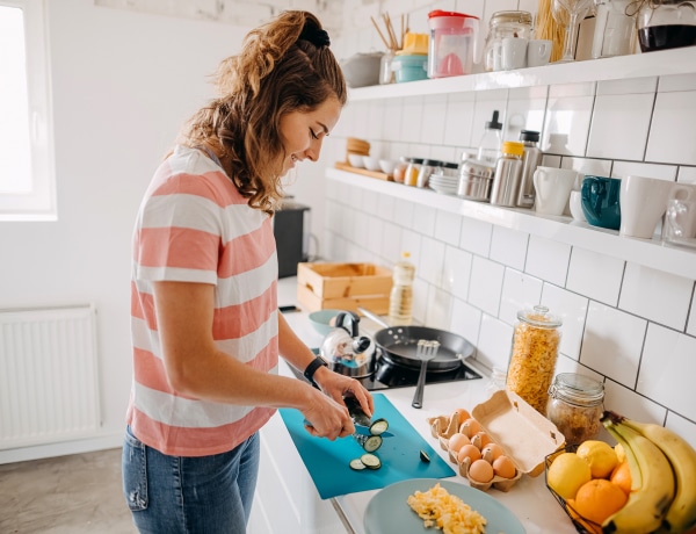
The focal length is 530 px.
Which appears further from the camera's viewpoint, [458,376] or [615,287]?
[458,376]

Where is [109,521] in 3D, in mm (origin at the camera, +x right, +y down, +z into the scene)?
(-1020, 1089, 2260)

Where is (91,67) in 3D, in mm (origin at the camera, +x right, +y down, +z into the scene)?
(-1128, -873, 2318)

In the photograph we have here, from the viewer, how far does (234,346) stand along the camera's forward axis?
94 centimetres

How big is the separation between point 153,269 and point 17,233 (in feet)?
6.41

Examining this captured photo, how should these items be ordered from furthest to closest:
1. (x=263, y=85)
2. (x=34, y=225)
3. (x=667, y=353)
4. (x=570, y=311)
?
(x=34, y=225)
(x=570, y=311)
(x=667, y=353)
(x=263, y=85)

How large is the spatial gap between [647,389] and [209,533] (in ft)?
3.12

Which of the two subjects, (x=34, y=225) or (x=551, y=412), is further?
(x=34, y=225)

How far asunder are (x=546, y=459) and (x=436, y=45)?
1086 mm

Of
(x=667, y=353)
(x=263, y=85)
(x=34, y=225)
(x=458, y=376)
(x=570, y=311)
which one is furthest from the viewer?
(x=34, y=225)

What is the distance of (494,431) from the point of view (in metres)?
1.27

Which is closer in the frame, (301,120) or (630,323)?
(301,120)

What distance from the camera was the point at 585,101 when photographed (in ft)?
4.19

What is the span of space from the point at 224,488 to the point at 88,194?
6.20 ft

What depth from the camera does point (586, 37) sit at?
3.95 feet

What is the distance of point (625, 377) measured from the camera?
3.92 ft

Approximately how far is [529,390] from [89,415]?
7.06ft

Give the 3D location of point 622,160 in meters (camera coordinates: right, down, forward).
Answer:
(0.62, -0.24, 1.19)

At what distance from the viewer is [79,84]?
232cm

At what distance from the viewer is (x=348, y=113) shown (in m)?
2.67

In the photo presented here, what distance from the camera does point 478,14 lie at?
5.31 ft

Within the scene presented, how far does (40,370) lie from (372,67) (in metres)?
2.00

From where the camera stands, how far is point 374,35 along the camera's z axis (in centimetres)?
229
